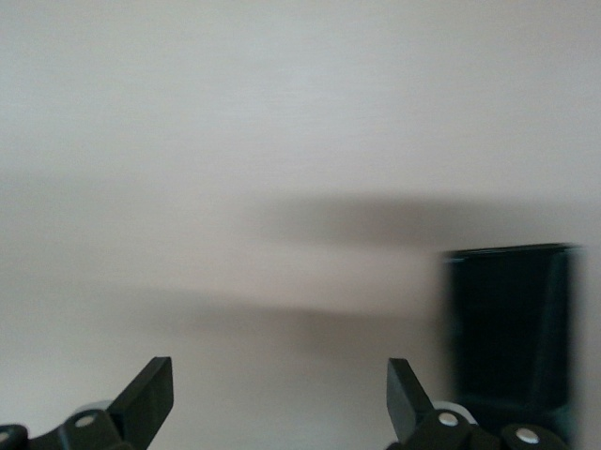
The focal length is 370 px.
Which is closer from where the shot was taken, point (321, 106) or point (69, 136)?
point (321, 106)

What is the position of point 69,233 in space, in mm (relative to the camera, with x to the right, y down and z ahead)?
(-166, 3, 256)

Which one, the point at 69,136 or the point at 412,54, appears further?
the point at 69,136

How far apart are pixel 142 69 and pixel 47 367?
23.9cm

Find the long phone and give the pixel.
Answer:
[509,330]

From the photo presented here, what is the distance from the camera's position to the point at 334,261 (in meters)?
0.233

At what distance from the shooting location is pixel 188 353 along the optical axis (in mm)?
264

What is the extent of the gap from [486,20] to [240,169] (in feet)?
0.526

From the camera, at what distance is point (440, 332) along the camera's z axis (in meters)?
0.232

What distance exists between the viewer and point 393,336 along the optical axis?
23.8cm

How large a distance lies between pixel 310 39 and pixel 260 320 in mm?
179

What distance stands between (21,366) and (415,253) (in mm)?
315

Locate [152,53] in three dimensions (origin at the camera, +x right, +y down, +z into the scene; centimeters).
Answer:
(-9.2, -10.8, 22.1)

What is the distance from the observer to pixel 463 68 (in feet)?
0.654

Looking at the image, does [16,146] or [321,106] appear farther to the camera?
[16,146]

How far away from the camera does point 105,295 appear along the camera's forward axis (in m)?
0.263

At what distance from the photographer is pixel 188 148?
231 mm

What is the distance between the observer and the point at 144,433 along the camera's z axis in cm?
12.4
